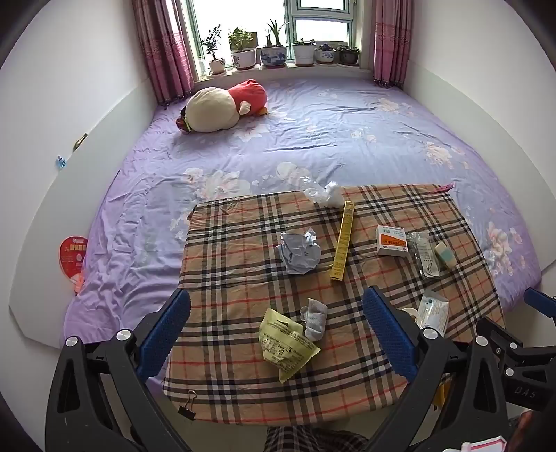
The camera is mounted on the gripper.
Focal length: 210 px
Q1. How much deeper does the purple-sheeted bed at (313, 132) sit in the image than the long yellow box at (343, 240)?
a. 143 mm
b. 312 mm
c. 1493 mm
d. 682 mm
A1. d

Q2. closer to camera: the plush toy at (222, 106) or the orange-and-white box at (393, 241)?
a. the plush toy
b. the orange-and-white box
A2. b

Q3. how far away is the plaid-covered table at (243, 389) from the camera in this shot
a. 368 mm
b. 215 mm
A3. b

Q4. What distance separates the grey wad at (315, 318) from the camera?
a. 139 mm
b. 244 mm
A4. b

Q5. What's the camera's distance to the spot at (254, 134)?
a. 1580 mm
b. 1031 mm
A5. b

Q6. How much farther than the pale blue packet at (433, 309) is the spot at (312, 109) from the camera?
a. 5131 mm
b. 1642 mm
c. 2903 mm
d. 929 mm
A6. d

